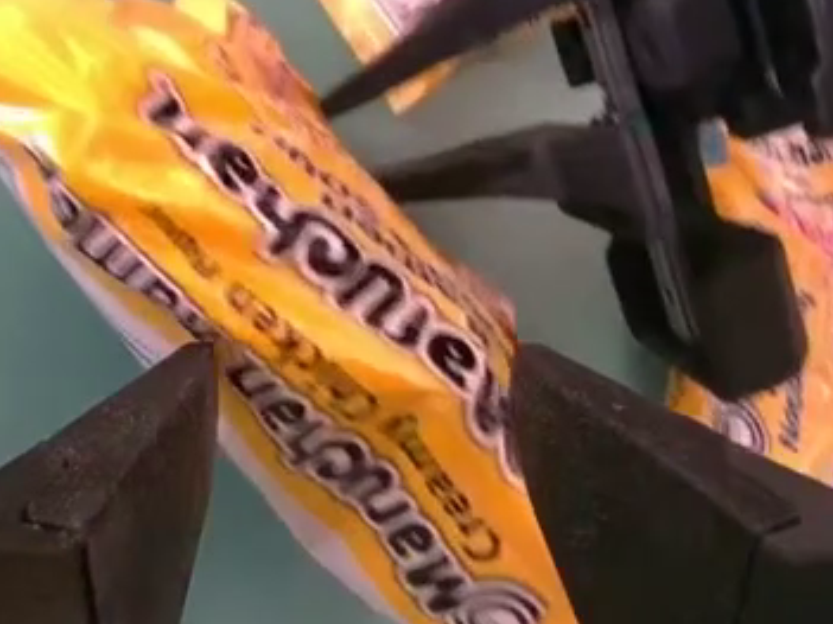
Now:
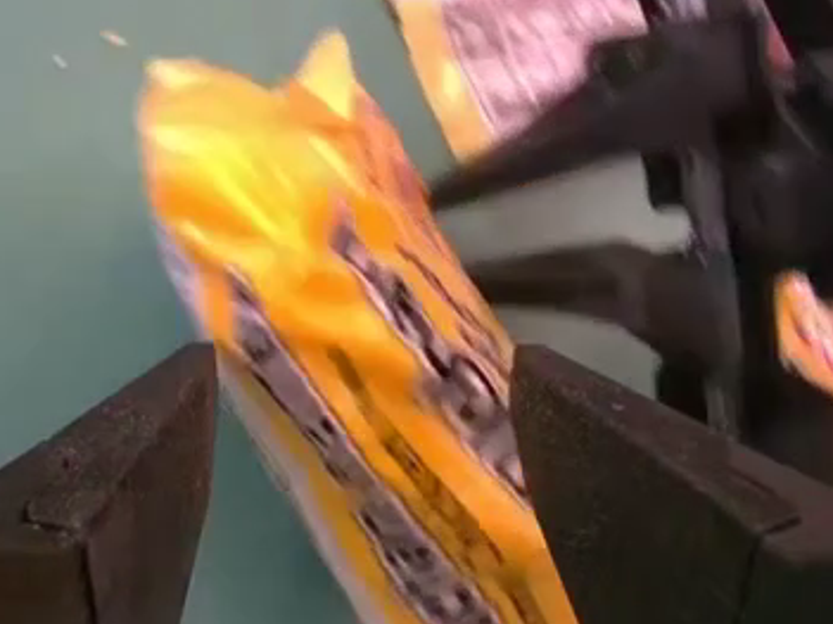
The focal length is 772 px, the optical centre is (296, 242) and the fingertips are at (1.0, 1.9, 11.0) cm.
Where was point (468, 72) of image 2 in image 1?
out of view
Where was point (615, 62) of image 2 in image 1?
out of view
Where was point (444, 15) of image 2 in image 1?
out of view
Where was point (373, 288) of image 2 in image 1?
[195, 151]
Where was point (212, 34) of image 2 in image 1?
out of view
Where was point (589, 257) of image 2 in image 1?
[504, 140]
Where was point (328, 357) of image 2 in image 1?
[150, 221]
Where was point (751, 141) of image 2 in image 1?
out of view
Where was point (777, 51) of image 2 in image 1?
out of view
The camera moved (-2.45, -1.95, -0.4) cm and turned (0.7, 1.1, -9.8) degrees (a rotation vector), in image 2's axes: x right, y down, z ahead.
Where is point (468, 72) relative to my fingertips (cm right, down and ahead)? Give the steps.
Same point in image 1: out of view, so can't triangulate
Depth ≈ 25.0 cm
Right of the camera = (x - centre x) · depth / focal length = (468 - 296) · 25.0 / 772 = 5.6 cm
Down from the camera = (y - centre y) · depth / focal length = (72 - 242) · 25.0 / 772 = -5.5 cm
Offset = (right, down, depth) - fingertips = (5.6, -5.5, 25.0) - (1.0, 1.9, 11.0) = (4.6, -7.4, 14.0) cm
Between the fingers? no
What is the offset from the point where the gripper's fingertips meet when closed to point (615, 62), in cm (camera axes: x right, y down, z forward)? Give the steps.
Same point in image 1: out of view, so can't triangulate
Depth ≈ 19.8 cm
Right of the camera = (x - centre x) · depth / focal length = (615 - 296) · 19.8 / 772 = 8.2 cm
Down from the camera = (y - centre y) · depth / focal length = (62 - 242) · 19.8 / 772 = -4.6 cm
Offset = (right, down, depth) - fingertips = (8.2, -4.6, 19.8) - (1.0, 1.9, 11.0) = (7.2, -6.5, 8.8) cm
Between the fingers? no
